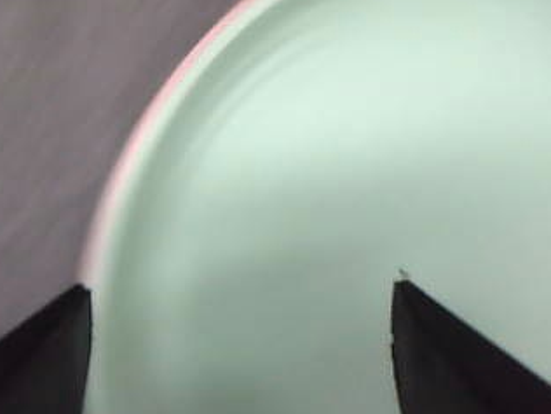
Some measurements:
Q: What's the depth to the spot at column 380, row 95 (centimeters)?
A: Depth: 24 cm.
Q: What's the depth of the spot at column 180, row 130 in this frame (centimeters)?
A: It's about 22 cm away.
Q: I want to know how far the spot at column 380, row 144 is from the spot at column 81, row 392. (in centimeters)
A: The distance is about 15 cm.
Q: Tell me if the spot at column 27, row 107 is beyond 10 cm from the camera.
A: Yes
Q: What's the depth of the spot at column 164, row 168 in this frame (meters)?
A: Looks like 0.22 m.
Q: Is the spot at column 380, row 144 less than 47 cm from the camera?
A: Yes
